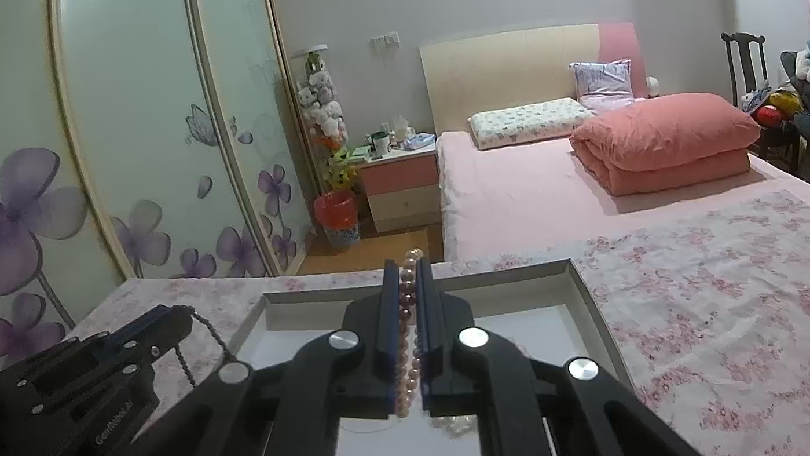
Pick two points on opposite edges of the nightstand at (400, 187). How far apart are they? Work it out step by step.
Real span ≈ 47.2 cm
Edge pixels: (394, 150), (407, 227)
Span in pixels = √((407 - 394)² + (227 - 150)²) = 78 px
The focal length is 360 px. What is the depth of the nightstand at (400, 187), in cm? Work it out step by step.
Distance from the camera = focal length · real span / span in pixels = 360 · 47.2 / 78 = 217.8 cm
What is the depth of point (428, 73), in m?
2.132
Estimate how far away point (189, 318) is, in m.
0.166
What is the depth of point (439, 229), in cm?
207.5
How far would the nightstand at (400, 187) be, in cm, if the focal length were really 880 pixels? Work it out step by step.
Distance from the camera = focal length · real span / span in pixels = 880 · 47.2 / 78 = 532.5 cm
